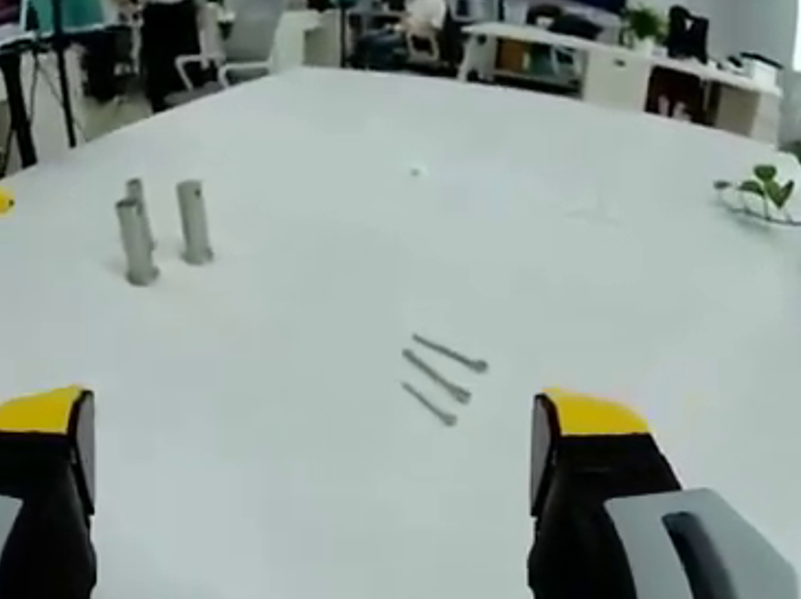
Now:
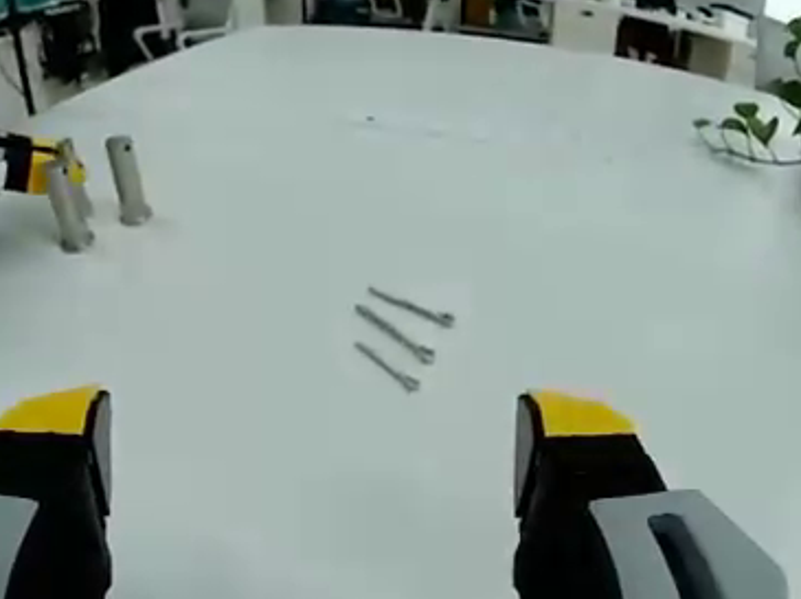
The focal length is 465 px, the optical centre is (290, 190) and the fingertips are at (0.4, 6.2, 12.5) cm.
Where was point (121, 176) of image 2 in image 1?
[189, 218]
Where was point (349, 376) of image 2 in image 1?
[391, 414]
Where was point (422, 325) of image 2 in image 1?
[459, 369]
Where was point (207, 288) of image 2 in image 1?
[267, 327]
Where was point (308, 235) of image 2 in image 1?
[358, 283]
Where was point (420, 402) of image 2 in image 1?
[455, 438]
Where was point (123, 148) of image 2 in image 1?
[193, 192]
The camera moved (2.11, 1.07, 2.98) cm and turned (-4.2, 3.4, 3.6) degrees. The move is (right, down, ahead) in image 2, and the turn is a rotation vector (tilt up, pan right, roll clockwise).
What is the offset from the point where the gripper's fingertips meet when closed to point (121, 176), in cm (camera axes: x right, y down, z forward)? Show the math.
In image 1: (189, 218)
Lens distortion: too large to triangulate
Depth by eye ≈ 31.3 cm
Right of the camera ≈ -11.9 cm
Down from the camera ≈ -1.0 cm
From the fingertips = (right, down, depth) - fingertips = (-11.9, -1.0, 31.3) - (0.4, 6.2, 12.5) = (-12.3, -7.2, 18.8) cm
Between the fingers? no
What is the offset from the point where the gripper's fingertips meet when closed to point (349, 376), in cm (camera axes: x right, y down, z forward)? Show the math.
In image 1: (391, 414)
Lens distortion: too large to triangulate
Depth by eye ≈ 20.2 cm
Right of the camera ≈ 2.7 cm
Down from the camera ≈ 8.6 cm
From the fingertips = (right, down, depth) - fingertips = (2.7, 8.6, 20.2) - (0.4, 6.2, 12.5) = (2.3, 2.4, 7.7) cm
Between the fingers? no
